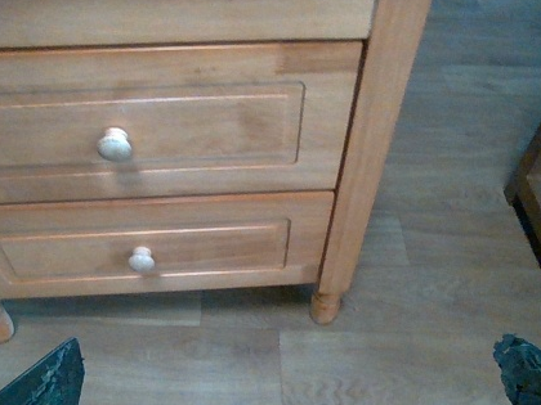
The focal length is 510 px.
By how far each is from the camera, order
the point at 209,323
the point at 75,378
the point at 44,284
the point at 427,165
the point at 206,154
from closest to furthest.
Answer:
the point at 75,378, the point at 206,154, the point at 44,284, the point at 209,323, the point at 427,165

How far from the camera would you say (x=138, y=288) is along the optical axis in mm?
562

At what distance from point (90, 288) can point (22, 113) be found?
0.238 metres

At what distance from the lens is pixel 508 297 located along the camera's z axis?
2.358 feet

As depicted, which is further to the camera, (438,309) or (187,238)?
(438,309)

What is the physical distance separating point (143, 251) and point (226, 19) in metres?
0.251

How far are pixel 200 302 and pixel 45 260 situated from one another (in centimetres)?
23.7

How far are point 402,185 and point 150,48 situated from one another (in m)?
0.602

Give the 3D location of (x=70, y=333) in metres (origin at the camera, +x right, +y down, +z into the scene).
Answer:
(-0.262, 0.171, 0.645)

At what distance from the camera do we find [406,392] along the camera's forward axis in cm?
61.4

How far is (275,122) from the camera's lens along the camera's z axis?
0.412m

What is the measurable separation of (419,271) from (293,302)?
0.632 feet

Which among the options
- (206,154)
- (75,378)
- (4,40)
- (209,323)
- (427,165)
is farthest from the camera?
(427,165)

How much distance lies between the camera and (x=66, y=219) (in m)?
0.466

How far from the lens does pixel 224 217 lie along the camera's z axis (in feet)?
1.599

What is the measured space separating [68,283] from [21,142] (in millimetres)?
199

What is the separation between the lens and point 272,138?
16.64 inches

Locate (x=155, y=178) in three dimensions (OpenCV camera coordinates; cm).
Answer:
(-10.0, -2.1, 44.1)

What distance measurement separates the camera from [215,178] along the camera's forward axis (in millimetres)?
449

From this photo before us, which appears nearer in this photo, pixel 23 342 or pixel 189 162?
pixel 189 162

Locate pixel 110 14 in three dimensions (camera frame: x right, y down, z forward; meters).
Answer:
(-0.103, -0.121, 0.331)

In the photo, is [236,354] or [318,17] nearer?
[318,17]

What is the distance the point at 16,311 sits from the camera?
0.662 metres
